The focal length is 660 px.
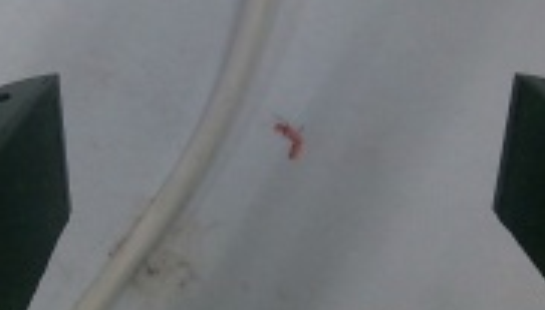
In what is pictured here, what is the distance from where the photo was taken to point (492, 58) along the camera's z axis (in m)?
0.193

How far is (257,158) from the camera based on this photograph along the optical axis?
19.4 centimetres

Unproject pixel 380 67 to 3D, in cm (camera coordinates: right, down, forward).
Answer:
(3.1, -2.6, 19.4)

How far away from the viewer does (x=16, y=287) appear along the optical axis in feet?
0.292

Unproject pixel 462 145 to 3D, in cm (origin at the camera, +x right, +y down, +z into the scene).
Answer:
(5.4, -0.3, 19.3)

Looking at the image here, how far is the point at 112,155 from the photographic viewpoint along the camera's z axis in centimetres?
19.5

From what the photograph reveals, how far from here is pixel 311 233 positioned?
7.60 inches

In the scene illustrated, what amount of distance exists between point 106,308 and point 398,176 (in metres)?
0.094

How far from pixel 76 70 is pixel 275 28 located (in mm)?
62

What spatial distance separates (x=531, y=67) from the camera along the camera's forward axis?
19.3 centimetres

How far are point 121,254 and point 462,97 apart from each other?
10.9 cm

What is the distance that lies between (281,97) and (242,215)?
36mm

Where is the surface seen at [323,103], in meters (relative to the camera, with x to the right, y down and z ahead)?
(0.015, -0.015, 0.194)

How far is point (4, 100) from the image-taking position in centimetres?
10.0

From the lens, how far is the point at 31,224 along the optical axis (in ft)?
0.309

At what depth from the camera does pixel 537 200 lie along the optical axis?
0.110 metres

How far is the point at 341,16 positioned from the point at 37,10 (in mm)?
94

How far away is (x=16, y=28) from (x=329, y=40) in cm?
9.7
